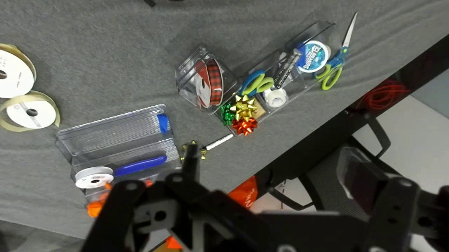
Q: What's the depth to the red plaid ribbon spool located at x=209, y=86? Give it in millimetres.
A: Depth: 487 millimetres.
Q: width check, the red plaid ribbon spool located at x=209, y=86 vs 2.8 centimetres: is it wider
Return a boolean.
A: true
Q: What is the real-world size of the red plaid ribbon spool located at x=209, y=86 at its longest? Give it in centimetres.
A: around 8.5 centimetres
